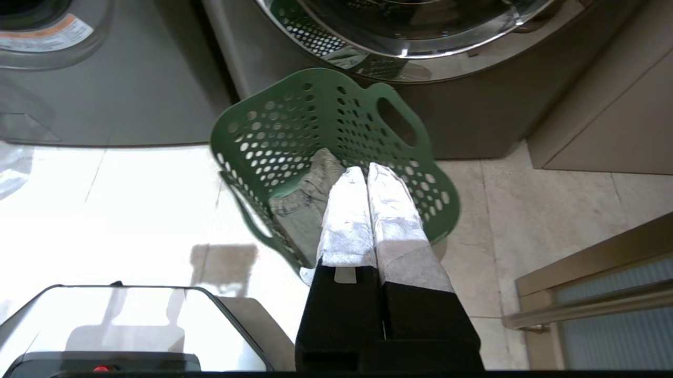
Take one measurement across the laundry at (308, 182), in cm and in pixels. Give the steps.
True size ≈ 21.6 cm
Edge pixels: (290, 238), (318, 151)
Size in the image = √((318 - 290)² + (238 - 151)²) = 91 px
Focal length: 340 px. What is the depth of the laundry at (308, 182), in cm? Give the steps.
Distance from the camera = focal length × true size / size in the image = 340 × 21.6 / 91 = 80.7 cm
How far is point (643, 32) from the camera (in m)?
0.554
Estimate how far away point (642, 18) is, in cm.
55.0
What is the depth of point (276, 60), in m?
0.613
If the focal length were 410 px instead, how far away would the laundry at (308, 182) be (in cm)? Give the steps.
Distance from the camera = focal length × true size / size in the image = 410 × 21.6 / 91 = 97.3 cm
